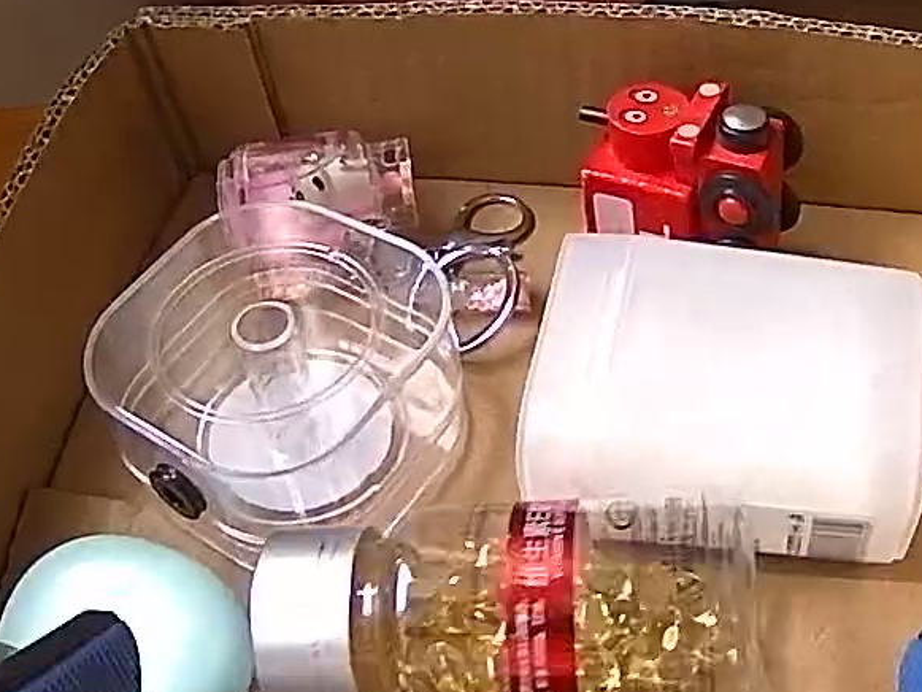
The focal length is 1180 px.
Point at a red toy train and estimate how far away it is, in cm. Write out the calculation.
Location: (691, 183)
Edges: (585, 157), (795, 167)
Apparent span = √((795 − 585)² + (167 − 157)²) = 210 px
Physical span ≈ 5.1 cm
Distance = focal length × physical span ÷ apparent span = 1180 × 5.1 ÷ 210 = 28.7 cm
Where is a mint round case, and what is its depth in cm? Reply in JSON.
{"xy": [191, 632], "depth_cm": 23.0}
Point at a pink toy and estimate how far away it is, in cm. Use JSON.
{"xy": [318, 191], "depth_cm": 29.3}
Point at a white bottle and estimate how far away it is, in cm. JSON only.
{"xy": [722, 389], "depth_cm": 23.2}
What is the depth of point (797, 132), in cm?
27.6
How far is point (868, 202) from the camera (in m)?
0.315
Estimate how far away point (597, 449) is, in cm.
22.5
